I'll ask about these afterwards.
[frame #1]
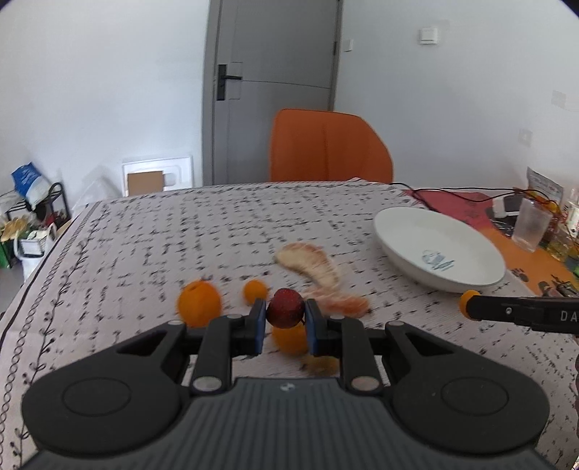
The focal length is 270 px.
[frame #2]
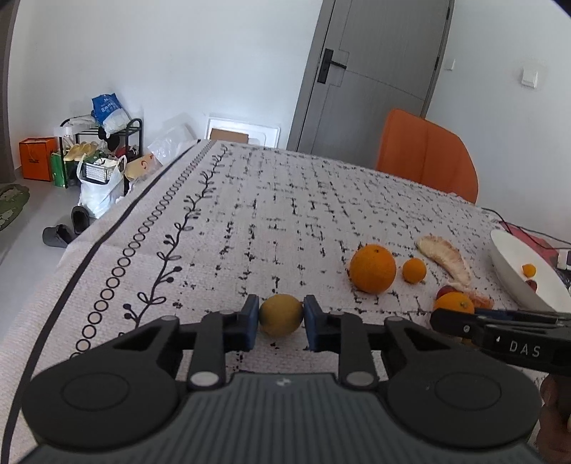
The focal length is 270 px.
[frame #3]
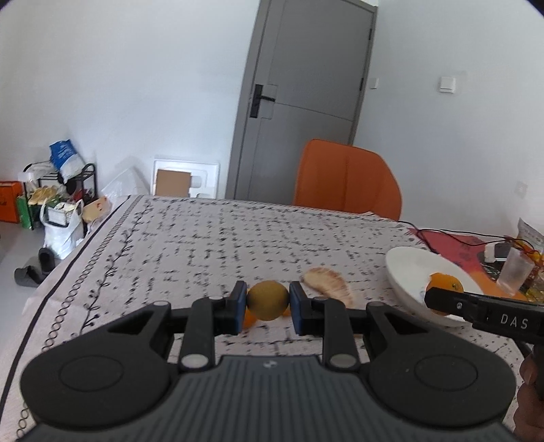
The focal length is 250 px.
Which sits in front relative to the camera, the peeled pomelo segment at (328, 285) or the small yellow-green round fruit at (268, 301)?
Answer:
The small yellow-green round fruit, by the look of it.
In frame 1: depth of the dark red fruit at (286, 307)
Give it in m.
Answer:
Close to 0.134 meters.
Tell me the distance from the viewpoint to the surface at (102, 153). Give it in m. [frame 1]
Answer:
The camera is 1.348 meters from the surface at (102, 153).
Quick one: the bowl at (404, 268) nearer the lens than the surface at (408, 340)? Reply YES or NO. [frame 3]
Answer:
NO
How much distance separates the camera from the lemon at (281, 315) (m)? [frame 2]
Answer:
It's 0.132 meters away.
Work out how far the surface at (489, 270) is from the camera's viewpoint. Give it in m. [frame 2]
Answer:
0.300 meters, roughly.
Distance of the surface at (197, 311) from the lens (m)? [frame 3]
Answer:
It's roughly 0.087 meters from the lens.
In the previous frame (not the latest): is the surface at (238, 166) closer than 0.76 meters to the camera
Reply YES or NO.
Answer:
YES
